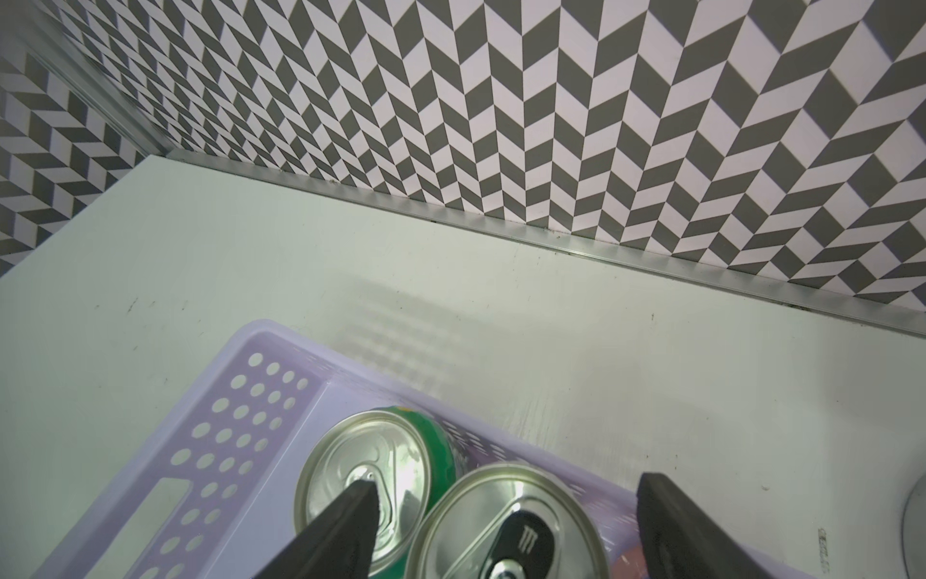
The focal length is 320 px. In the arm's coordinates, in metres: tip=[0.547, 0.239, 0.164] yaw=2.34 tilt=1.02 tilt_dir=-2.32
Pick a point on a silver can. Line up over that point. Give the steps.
Silver can: at (505, 526)
Going straight down, the gripper lands at: (502, 489)
Gap right in the picture ≈ 0.000 m
Gap up in the picture ≈ -0.008 m
Picture right, in the arm's axes = (cos(yaw), sin(yaw)) = (cos(2.34), sin(2.34)) = (-0.696, 0.718)
Picture up, in the arm's axes = (-sin(yaw), cos(yaw)) = (-0.718, -0.696)
Move = gap right × picture right + gap up × picture up = 0.000 × (-0.696, 0.718) + (-0.008) × (-0.718, -0.696) = (0.006, 0.006) m
Target = tip + move = (0.547, 0.239) + (0.006, 0.006) = (0.553, 0.245) m
Length of the move = √(0.006² + 0.006²) = 0.008 m
Lined up before the move (within 0.02 m)? 0.008 < 0.02, so yes
